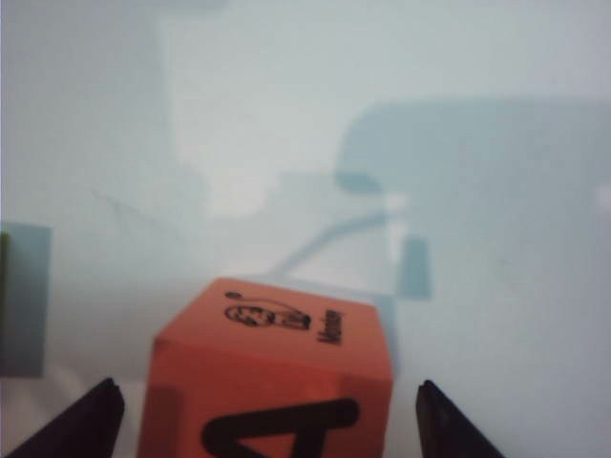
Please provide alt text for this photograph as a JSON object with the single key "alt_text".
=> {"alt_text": "An orange-red block with a monkey drawing and a black letter, on a pale surface with shadows, near two dark gripper fingers."}
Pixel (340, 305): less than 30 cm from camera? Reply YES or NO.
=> YES
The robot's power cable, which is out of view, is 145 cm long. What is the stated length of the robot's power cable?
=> 145 cm
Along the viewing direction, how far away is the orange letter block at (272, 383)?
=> About 8.3 cm
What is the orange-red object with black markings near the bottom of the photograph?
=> A letter block
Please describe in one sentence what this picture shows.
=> The picture shows an orange-red block bearing a small monkey drawing and a bold black letter, positioned between two dark gripper fingertips above a pale surface marked with soft shadows.
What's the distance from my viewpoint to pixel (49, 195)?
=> About 13.1 cm
